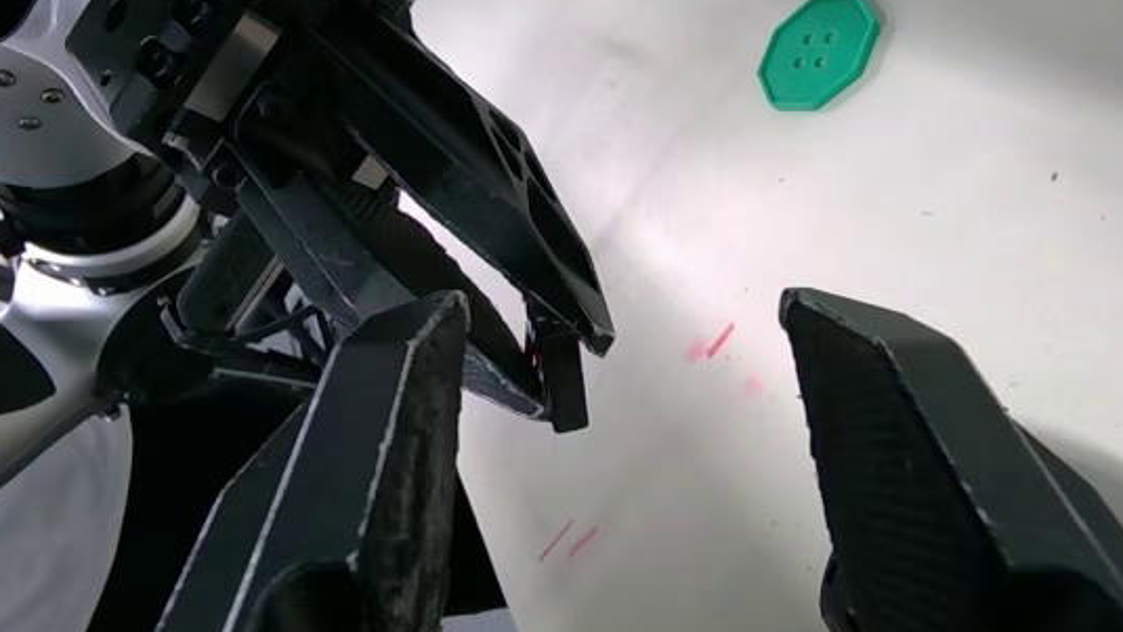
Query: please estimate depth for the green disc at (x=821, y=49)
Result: approx. 28.3cm
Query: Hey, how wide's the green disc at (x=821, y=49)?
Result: approx. 4.4cm
